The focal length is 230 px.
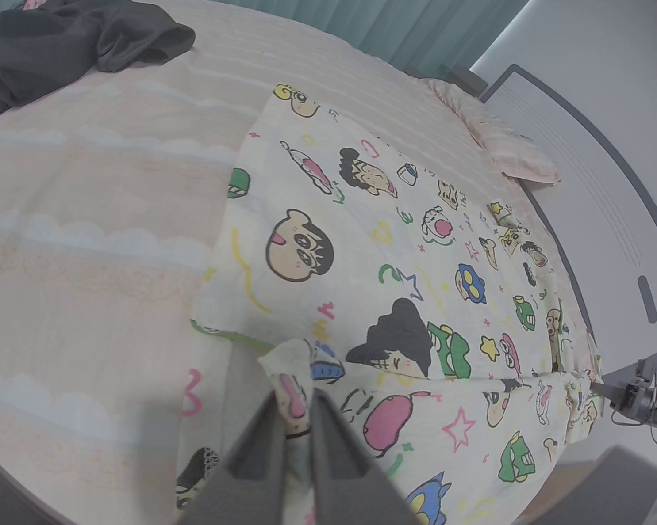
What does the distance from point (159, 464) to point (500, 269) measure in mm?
351

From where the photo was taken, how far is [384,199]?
0.193m

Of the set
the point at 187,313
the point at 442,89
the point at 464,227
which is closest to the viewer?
the point at 187,313

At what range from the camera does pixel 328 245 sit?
0.133m

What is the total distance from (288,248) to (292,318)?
38 mm

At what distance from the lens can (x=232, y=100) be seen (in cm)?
17.5

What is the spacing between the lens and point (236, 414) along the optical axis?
2.90 inches

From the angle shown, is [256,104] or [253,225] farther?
[256,104]

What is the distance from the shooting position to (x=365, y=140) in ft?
0.739

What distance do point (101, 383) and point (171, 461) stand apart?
0.040 m

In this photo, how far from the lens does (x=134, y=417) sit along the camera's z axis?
5.5 centimetres

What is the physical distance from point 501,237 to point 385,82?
493 millimetres

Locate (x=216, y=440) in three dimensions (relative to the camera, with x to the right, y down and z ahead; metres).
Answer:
(-0.040, 0.068, 0.066)

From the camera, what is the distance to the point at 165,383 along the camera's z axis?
0.221 feet

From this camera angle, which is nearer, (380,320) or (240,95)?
(380,320)

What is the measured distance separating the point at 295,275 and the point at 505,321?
230 millimetres

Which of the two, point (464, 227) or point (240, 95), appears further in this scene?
point (464, 227)

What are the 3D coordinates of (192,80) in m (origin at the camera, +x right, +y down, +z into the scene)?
(-0.128, -0.185, 0.167)

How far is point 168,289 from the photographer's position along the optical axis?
0.277ft

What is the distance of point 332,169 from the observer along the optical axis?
17.9 cm

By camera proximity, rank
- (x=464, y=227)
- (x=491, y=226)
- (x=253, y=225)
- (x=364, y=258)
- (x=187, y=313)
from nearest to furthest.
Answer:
(x=187, y=313), (x=253, y=225), (x=364, y=258), (x=464, y=227), (x=491, y=226)

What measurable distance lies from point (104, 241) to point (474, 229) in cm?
35.1

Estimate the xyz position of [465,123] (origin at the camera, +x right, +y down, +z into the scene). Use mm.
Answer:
(531, -523, 740)
